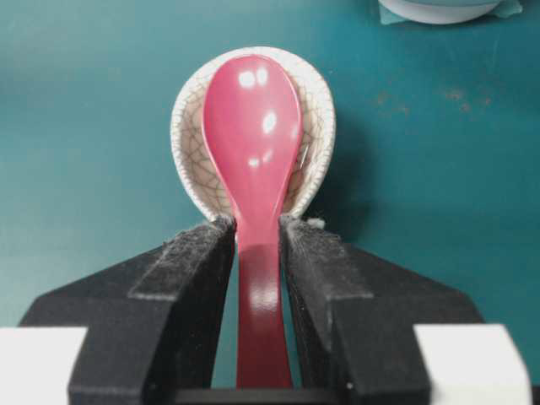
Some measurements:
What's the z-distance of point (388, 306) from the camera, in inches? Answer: 3.3 in
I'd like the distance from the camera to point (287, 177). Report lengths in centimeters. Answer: 19.3 cm
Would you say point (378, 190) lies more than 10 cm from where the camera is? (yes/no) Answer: yes
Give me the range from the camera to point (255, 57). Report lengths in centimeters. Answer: 21.4 cm
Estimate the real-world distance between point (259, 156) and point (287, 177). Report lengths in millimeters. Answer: 13 mm
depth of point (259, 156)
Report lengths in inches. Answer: 7.8 in
